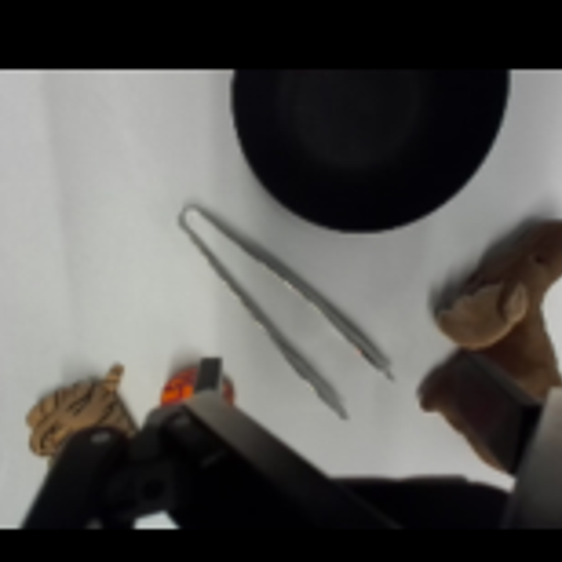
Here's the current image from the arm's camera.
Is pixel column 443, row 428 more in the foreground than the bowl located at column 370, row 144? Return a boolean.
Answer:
False
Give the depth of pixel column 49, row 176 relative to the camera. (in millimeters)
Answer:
367 millimeters
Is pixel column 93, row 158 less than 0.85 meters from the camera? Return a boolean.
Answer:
True
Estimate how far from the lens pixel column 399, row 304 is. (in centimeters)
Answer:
39.6 centimeters
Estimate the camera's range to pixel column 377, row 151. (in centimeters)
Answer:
36.1 centimeters
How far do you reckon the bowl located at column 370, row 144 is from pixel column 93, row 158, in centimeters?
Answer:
22.6 centimeters
